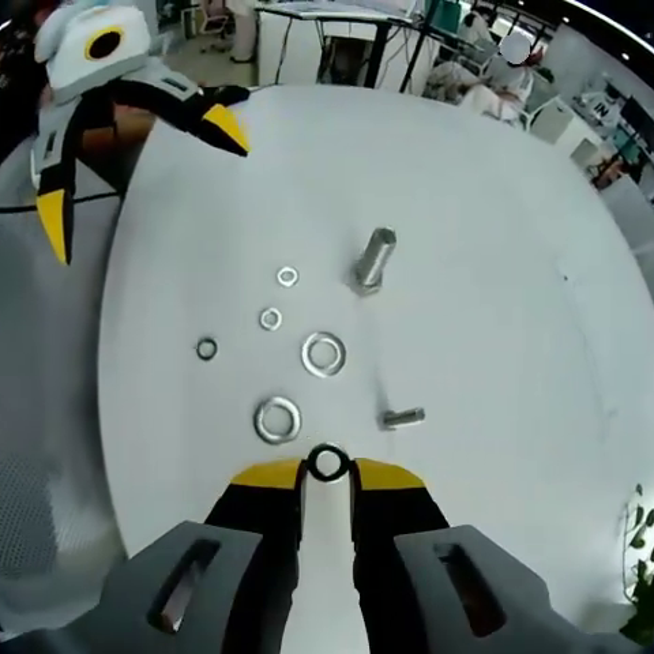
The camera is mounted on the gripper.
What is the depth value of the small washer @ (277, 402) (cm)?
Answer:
approximately 21.1 cm
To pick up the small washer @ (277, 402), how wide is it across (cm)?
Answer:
approximately 3.4 cm
